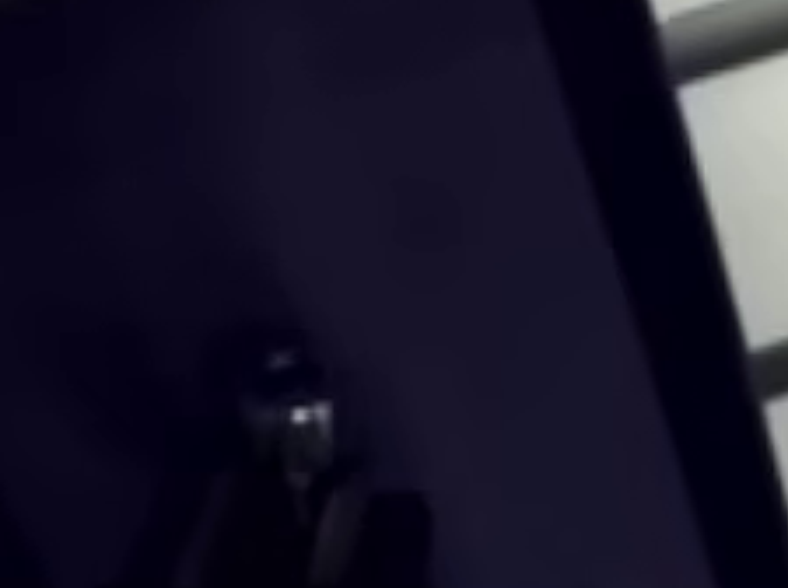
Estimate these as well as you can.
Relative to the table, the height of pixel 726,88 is 0.00m.
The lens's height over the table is 0.17m.
